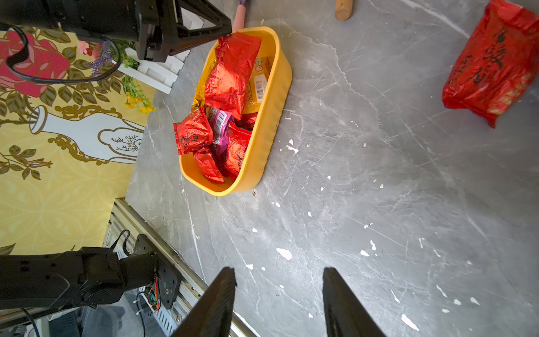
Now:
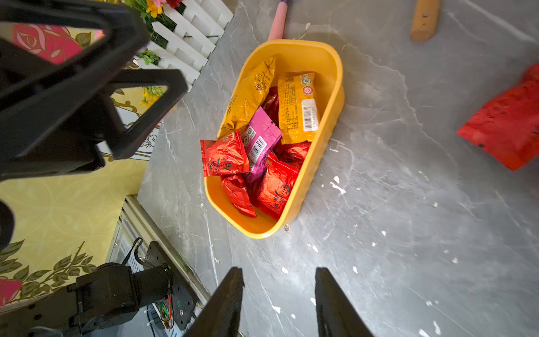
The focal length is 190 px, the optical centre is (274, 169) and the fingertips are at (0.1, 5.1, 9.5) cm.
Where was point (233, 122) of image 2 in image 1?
[198, 100]
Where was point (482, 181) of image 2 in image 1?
[395, 118]
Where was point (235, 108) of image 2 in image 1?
[199, 88]
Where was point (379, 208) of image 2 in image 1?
[324, 158]
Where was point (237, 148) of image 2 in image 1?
[202, 122]
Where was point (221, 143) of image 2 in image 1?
[188, 119]
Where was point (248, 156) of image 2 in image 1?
[212, 128]
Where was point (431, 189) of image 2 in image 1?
[361, 133]
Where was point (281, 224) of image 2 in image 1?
[241, 179]
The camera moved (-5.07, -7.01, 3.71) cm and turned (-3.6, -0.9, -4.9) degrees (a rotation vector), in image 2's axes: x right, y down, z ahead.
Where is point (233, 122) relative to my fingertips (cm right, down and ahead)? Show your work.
Match in image 1: (198, 100)
Lens distortion: small, but non-square pixels can throw off triangulation
Depth ≈ 25.9 cm
Right of the camera ≈ -5.6 cm
Down from the camera ≈ -6.0 cm
From the fingertips = (right, down, depth) - fingertips = (-5.6, -6.0, 25.9) - (0.1, 5.1, 9.5) = (-5.7, -11.1, 16.4) cm
Between the fingers? no
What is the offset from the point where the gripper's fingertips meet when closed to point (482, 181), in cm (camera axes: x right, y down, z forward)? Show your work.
Match in image 1: (395, 118)
Lens distortion: small
Without the rotation = (395, 118) rotated by (3.6, 0.9, 4.9) degrees = (406, 115)
Parallax in x = 406 - 482 = -76 px
Pixels from centre = 406 - 274 = 132 px
Depth = (focal length × move right - pixels from centre × move ahead) / parallax = (190 × (-5.07) - 132 × 3.71) / (-76) = (-963.3 - 489.72) / (-76) = -1453.02 / (-76) = 19.1 cm
Right of the camera ≈ 21.1 cm
Down from the camera ≈ 1.1 cm
From the fingertips = (right, down, depth) - fingertips = (21.1, 1.1, 19.1) - (0.1, 5.1, 9.5) = (21.0, -4.0, 9.6) cm
Between the fingers? no
